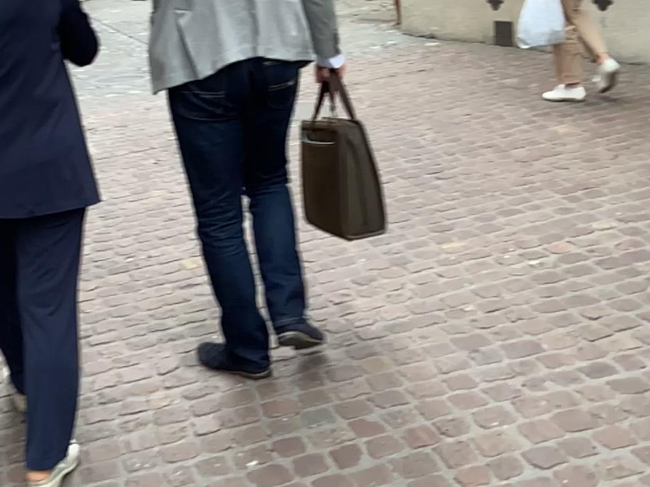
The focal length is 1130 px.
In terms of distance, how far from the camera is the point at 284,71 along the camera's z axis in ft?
9.93

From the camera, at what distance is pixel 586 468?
2.71 m

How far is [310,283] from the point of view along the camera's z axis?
13.0ft

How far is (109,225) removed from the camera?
482 cm

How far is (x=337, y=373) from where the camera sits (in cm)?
330

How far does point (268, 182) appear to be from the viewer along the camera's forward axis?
3.18m

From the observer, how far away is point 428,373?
10.6 feet

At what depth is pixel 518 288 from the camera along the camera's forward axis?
12.2 feet

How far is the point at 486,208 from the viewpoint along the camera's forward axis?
4508mm

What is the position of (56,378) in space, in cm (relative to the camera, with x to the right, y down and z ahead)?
(-69, 35, 288)

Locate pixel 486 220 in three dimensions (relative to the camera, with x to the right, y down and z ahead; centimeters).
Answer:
(61, -9, 439)
